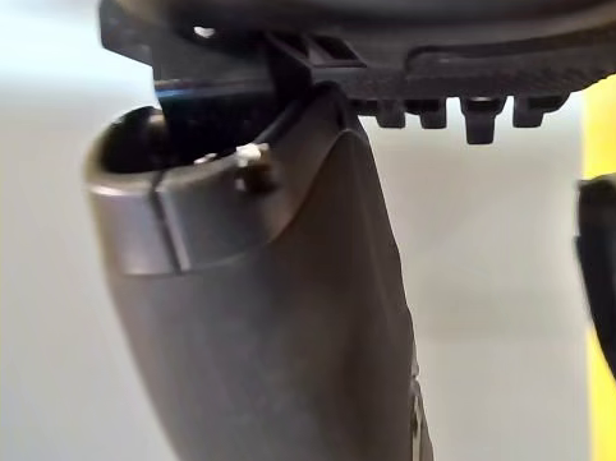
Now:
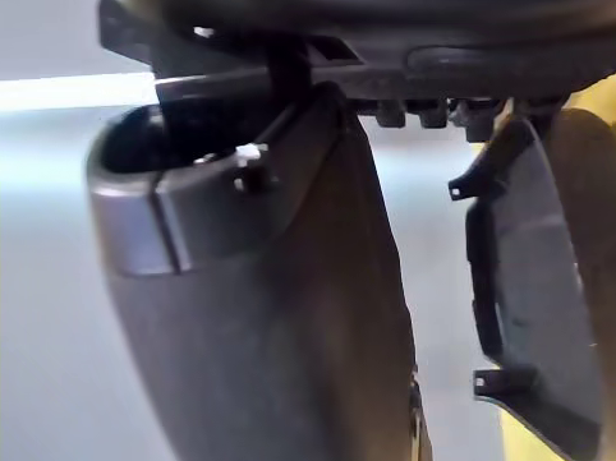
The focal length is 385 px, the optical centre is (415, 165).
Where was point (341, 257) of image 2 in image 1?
on the gripper
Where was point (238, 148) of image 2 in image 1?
on the gripper
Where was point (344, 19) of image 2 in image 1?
on the gripper
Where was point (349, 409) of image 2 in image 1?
on the gripper
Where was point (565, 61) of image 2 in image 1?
on the gripper
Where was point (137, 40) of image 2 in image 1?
on the gripper
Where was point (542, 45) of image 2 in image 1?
on the gripper
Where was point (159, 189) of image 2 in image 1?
on the gripper
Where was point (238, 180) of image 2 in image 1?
on the gripper
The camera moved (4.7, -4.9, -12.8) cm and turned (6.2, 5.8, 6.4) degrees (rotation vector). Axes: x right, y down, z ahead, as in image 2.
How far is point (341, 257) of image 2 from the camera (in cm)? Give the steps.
Same point in image 1: it moves with the camera, so can't triangulate
Depth ≈ 6.6 cm
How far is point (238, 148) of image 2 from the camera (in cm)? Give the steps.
Same point in image 1: it moves with the camera, so can't triangulate
Depth ≈ 5.1 cm
